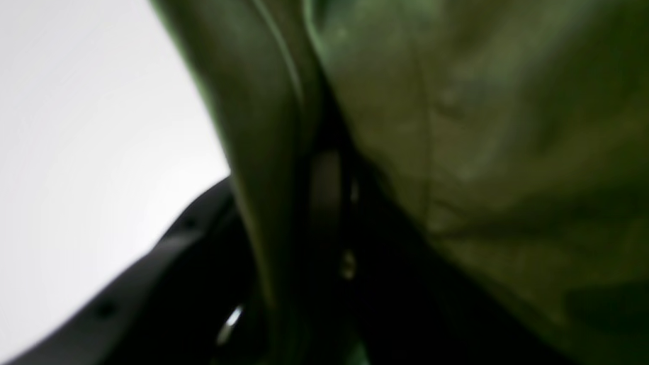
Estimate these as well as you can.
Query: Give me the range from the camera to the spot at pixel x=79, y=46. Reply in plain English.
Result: The camera's distance to the spot at pixel x=79, y=46 comes out to 10.9 cm.
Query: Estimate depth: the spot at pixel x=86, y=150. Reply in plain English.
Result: The spot at pixel x=86, y=150 lies at roughly 11.8 cm from the camera.
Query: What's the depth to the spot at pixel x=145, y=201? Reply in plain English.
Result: Seen from the camera, the spot at pixel x=145, y=201 lies at a depth of 11.9 cm.
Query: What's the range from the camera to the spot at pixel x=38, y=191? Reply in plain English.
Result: The camera sees the spot at pixel x=38, y=191 at a depth of 12.5 cm.
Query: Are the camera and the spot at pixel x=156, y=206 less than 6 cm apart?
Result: no
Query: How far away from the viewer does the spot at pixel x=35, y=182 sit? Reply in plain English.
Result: The camera sees the spot at pixel x=35, y=182 at a depth of 12.4 cm.
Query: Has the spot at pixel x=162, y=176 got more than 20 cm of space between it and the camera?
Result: no
